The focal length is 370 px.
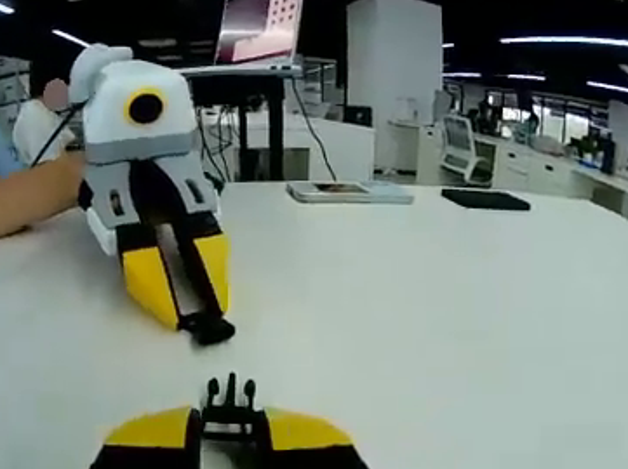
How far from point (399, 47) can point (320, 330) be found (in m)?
4.995

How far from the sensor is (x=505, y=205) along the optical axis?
20.64 inches

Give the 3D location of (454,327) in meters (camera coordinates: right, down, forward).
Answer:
(0.087, 0.053, 0.203)

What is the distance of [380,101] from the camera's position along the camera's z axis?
4524 mm

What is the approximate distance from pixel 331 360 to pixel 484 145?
352.7 cm

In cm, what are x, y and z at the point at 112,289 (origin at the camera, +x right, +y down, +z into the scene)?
(-12.8, 3.5, 20.7)

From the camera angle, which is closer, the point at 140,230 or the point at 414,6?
the point at 140,230

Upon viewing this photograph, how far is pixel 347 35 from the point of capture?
16.702ft

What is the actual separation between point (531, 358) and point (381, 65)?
484.9cm

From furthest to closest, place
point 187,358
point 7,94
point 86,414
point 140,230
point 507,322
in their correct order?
1. point 7,94
2. point 507,322
3. point 140,230
4. point 187,358
5. point 86,414

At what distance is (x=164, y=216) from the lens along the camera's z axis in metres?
0.234

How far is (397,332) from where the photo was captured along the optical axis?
19.5cm

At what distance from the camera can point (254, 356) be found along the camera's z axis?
0.541 feet

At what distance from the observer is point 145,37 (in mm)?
4719

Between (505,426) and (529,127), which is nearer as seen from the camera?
(505,426)

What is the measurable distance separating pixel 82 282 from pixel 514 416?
26.6cm

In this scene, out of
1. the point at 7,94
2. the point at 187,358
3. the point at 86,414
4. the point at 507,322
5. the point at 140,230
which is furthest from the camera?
the point at 7,94

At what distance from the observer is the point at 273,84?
2.419 feet

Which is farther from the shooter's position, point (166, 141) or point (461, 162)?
point (461, 162)

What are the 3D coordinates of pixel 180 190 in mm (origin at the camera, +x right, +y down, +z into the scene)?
(-84, -29, 220)

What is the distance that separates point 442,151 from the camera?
359.0 centimetres

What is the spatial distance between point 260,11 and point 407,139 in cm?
412.6

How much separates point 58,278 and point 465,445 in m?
0.263
